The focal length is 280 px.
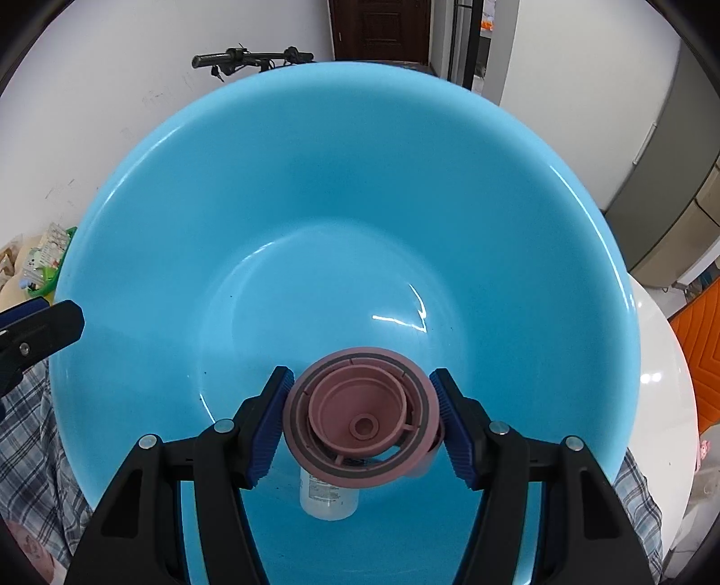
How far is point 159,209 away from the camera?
0.136 m

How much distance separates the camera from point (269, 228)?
0.197m

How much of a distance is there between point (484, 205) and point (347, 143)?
84 mm

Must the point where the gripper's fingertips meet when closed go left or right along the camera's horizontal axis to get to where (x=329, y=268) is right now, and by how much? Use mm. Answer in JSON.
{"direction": "left", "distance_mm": 22}

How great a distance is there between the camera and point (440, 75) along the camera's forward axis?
206.4 cm

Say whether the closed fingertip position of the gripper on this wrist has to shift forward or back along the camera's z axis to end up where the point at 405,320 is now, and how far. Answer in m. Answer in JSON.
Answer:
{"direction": "forward", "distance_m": 0.057}

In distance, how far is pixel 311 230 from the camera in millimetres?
201

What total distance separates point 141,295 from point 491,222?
0.716ft

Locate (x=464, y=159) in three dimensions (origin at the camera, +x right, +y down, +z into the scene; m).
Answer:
(0.051, -0.069, 0.113)

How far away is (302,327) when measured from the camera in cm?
19.6

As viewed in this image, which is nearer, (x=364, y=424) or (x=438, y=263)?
(x=364, y=424)

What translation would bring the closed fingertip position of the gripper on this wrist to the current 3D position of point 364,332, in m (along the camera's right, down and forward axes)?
(0.003, -0.015, 0.059)

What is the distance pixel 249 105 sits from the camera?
117 millimetres

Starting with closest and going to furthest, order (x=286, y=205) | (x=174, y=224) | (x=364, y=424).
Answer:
(x=364, y=424) < (x=174, y=224) < (x=286, y=205)

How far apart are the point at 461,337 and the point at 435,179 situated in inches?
3.78

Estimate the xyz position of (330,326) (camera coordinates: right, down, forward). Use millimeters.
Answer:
(-20, 18, 194)

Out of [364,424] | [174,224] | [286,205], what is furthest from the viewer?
[286,205]

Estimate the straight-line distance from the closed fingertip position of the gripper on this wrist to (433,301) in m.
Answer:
0.080

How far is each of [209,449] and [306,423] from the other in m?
0.041

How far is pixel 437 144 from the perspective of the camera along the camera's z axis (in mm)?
117

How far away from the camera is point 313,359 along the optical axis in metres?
0.189

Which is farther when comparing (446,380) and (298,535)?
(298,535)

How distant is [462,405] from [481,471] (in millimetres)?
28

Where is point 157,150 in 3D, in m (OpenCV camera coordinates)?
(-0.119, -0.090, 0.113)

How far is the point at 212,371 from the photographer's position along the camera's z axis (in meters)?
0.190

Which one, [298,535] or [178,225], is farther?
[178,225]

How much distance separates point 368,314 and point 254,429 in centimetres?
12.6
